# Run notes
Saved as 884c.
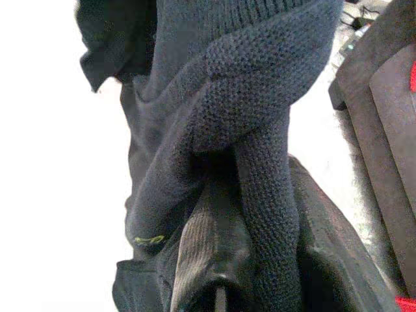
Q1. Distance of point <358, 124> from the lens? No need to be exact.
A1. Approx. 33 in

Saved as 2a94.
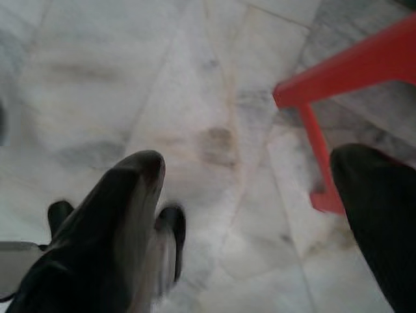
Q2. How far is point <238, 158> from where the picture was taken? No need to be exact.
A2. Approx. 27 in

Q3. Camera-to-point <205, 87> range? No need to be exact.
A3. Approx. 26 in

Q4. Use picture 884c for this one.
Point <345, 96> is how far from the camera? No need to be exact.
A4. Approx. 34 in

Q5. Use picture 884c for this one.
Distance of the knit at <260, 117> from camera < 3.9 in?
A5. Yes

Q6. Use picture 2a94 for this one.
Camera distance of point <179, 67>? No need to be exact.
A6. Approx. 26 in

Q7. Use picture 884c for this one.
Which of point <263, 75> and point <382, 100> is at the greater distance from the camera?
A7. Point <382, 100>

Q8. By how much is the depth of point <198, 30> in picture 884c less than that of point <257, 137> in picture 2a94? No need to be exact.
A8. 24 in

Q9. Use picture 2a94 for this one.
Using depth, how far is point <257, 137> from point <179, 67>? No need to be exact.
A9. Approx. 10 in

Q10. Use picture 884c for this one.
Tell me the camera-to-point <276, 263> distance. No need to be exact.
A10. Approx. 2 in

